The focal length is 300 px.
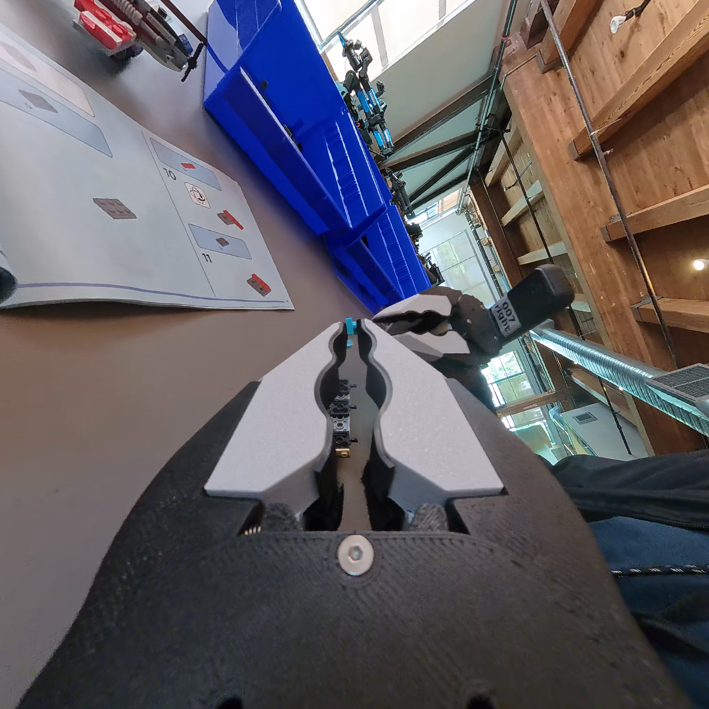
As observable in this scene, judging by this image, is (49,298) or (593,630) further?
(49,298)

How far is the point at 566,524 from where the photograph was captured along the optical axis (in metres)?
0.06

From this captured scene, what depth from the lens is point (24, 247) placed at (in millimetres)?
104

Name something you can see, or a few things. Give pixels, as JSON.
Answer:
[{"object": "longer turquoise plate", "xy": [350, 326]}]

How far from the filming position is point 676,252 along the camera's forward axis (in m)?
3.37

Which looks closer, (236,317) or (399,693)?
(399,693)

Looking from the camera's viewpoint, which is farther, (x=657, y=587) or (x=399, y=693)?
(x=657, y=587)

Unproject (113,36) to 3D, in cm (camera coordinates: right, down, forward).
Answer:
(-13.4, -17.7, 16.6)

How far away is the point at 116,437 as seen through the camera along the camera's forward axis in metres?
0.11

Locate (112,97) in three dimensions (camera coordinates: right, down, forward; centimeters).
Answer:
(-14.5, -15.4, 17.8)

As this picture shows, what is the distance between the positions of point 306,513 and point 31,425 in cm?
13.9

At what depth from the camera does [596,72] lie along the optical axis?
3.50m

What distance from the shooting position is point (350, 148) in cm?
47.2

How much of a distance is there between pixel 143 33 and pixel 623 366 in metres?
4.87

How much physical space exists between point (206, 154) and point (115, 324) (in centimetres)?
19.9

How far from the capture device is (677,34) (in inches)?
87.91

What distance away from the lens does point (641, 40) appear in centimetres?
284.4

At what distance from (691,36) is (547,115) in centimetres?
213.1
